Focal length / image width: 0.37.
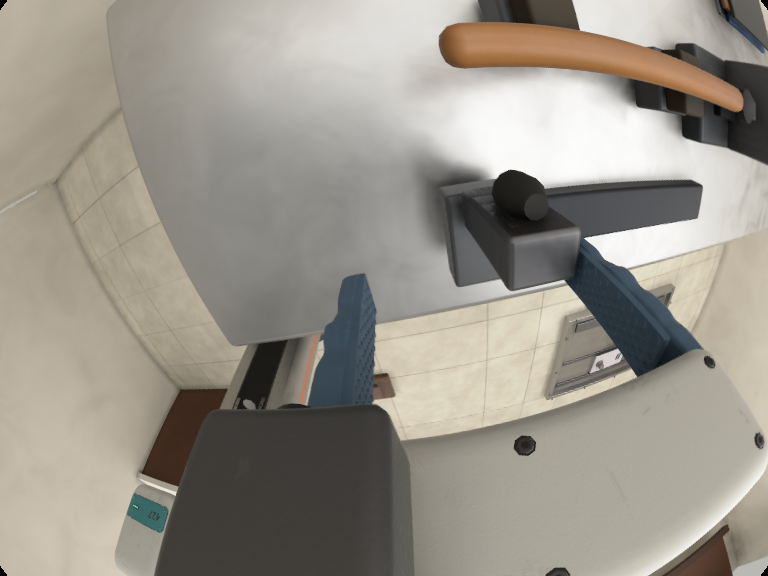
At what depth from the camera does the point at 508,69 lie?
0.155m

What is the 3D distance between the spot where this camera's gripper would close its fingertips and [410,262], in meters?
0.115

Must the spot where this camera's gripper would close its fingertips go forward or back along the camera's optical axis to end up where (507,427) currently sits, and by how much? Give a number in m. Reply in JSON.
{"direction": "back", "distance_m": 0.089}

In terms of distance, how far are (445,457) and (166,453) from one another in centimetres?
211.5

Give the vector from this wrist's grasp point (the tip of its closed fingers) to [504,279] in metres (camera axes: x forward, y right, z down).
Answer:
(-0.022, 0.057, -0.005)

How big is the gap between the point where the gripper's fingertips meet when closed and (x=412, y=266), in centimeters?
11.7

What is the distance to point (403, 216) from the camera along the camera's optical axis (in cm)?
22.3

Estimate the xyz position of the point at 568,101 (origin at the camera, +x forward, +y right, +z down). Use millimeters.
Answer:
(163, 150, -151)

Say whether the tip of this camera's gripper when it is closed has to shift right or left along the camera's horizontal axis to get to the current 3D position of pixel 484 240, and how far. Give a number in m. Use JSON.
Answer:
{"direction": "right", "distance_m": 0.056}

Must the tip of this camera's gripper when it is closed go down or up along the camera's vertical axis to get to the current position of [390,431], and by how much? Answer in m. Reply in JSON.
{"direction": "down", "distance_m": 0.017}

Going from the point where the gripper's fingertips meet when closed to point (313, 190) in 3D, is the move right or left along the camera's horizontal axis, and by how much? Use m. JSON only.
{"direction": "left", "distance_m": 0.050}

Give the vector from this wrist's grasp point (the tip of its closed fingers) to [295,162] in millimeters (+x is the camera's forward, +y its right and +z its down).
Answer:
(60, -62, -97)

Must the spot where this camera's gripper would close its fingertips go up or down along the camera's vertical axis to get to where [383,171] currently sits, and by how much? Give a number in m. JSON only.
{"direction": "up", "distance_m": 0.089}

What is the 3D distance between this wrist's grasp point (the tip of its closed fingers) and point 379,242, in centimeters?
10.6

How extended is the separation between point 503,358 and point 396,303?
1.464 metres

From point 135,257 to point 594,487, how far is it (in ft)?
5.788

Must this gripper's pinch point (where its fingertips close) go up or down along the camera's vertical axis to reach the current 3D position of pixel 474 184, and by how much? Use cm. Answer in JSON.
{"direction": "up", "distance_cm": 7.2}

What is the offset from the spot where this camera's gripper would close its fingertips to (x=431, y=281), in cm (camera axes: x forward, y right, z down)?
(12.0, 4.9, -0.7)

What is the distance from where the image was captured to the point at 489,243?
12.7 centimetres

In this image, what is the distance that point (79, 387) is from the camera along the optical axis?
34.76 inches
